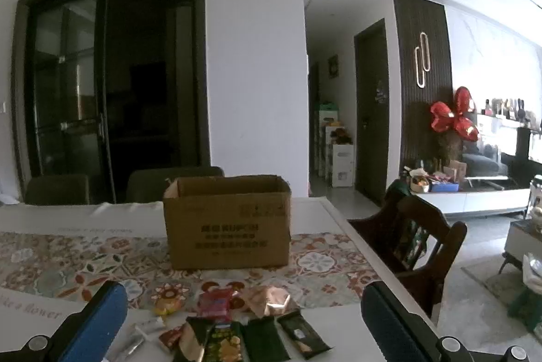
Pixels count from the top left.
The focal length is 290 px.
10 cm: is the cardboard box at <221, 222> wider than that?
yes
How far is the green biscuit packet at <264, 347> from me, looking through this camera?
approx. 32.4 cm
